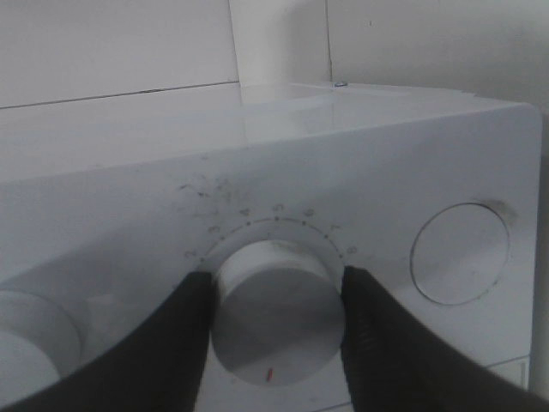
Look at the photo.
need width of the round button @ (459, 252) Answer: approximately 3.5 cm
